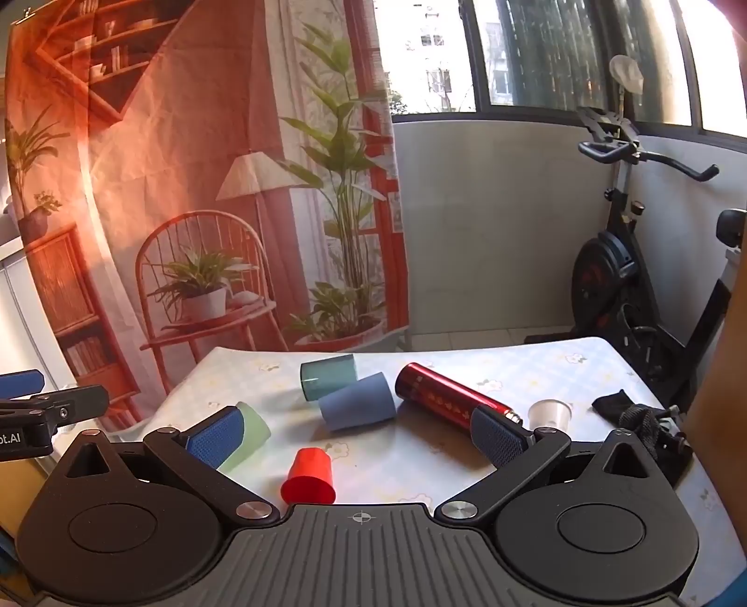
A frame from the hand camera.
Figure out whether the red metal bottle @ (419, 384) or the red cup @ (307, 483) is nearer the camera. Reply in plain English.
Of the red metal bottle @ (419, 384) and the red cup @ (307, 483), the one nearer the lens is the red cup.
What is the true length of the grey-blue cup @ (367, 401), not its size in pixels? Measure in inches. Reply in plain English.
Physically, the grey-blue cup @ (367, 401) is about 4.2 inches in length.
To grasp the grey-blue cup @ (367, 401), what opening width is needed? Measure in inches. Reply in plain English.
The grey-blue cup @ (367, 401) is approximately 2.5 inches in width.
